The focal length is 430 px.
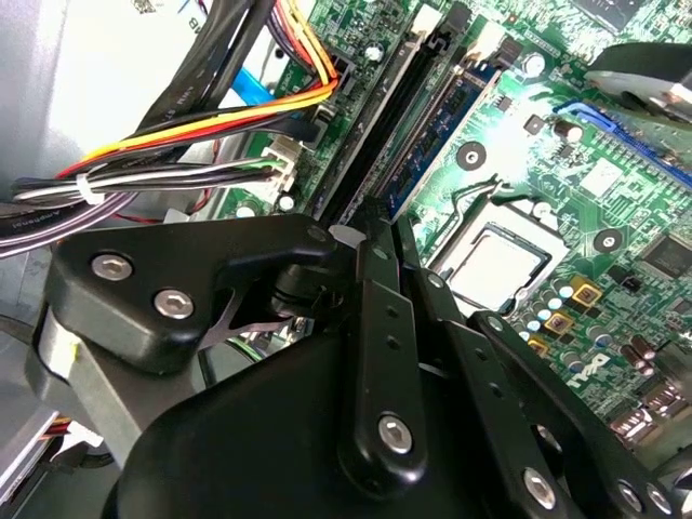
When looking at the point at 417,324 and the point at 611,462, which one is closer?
the point at 611,462

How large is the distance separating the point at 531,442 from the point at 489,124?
12.6 cm

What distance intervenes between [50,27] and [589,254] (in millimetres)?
247

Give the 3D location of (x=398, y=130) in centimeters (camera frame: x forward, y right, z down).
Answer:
(16.5, 2.1, -4.8)

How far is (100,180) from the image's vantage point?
0.402 ft

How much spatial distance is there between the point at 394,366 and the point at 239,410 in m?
0.03

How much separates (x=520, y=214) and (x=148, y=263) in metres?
0.15

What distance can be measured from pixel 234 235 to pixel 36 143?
153mm

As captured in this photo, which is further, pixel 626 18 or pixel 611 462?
pixel 626 18

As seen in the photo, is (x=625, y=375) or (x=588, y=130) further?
(x=625, y=375)

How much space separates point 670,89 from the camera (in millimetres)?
99

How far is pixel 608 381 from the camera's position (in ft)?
0.74

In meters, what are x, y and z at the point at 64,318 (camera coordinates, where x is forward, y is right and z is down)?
(0.072, -0.048, 0.011)

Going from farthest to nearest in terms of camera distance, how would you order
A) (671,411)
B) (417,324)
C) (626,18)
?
(671,411), (626,18), (417,324)

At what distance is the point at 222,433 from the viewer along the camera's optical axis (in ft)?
0.20

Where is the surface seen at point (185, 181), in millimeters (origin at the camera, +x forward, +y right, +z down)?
(131, -49, -23)

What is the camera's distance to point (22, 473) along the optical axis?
0.526 feet

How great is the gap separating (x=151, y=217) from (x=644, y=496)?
20.5 cm

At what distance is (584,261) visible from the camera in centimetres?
19.3

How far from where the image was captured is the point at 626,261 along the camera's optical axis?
0.631 feet

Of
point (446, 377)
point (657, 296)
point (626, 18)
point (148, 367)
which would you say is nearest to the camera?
point (148, 367)

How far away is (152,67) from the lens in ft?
0.58

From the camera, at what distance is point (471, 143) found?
170mm
